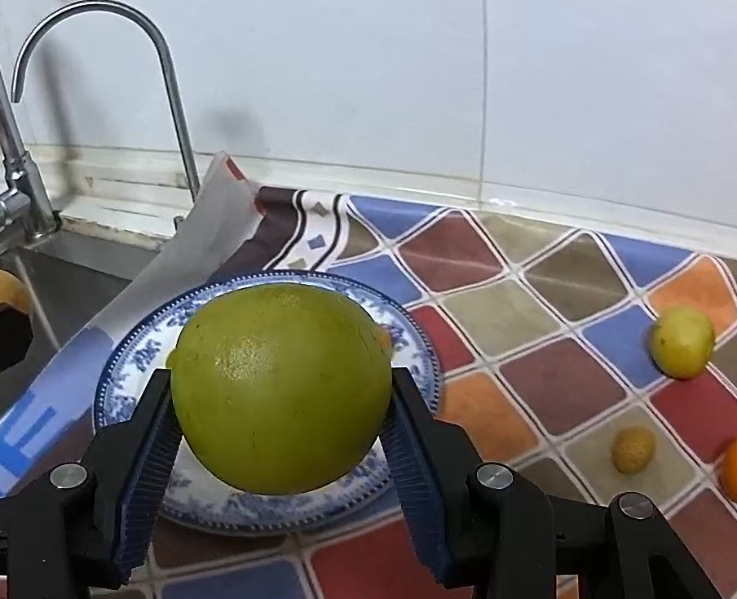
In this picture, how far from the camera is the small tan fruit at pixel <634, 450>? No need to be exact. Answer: 245 mm
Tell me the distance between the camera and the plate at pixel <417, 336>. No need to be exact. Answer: 333 mm
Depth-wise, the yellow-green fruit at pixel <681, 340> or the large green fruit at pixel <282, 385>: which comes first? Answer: the large green fruit
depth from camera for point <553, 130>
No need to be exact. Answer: 355 mm
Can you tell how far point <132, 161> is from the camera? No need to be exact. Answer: 511 mm
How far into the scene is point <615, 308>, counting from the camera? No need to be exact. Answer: 363 mm
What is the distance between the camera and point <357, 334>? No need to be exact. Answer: 102 mm
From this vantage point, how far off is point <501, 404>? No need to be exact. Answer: 300 mm
